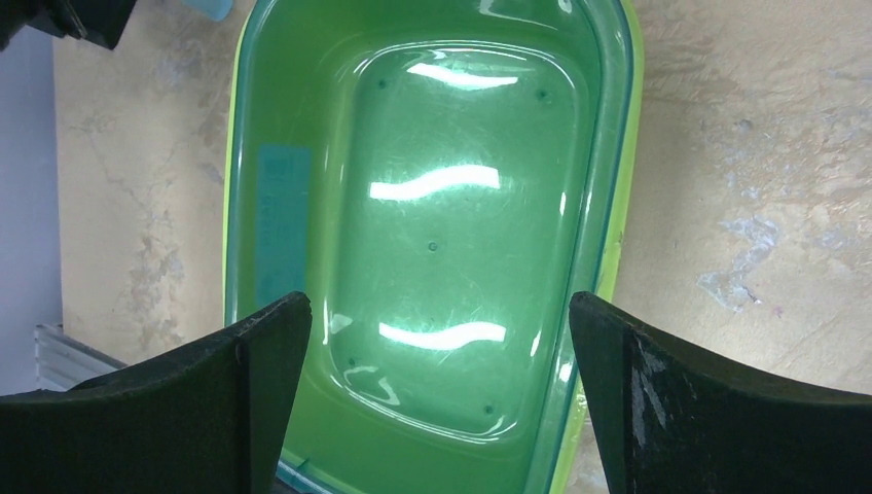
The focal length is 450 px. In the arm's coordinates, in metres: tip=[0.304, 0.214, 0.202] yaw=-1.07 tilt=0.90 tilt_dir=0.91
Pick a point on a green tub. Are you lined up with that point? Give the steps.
Green tub: at (431, 143)
Where the gripper would land, going straight down: (557, 254)
Gap right in the image ≈ -0.098 m
Gap up in the image ≈ 0.081 m
Image right, in the arm's axes = (cos(yaw), sin(yaw)) = (cos(-1.07), sin(-1.07)) = (0.480, -0.877)
Image up, in the arm's axes = (-sin(yaw), cos(yaw)) = (0.877, 0.480)
Move = gap right × image right + gap up × image up = -0.098 × (0.480, -0.877) + 0.081 × (0.877, 0.480) = (0.024, 0.125) m
New position = tip + move = (0.304, 0.214) + (0.024, 0.125) = (0.328, 0.339) m
Distance to move = √(0.024² + 0.125²) = 0.127 m
Lined up (within 0.02 m)? 0.127 ≥ 0.02, so no
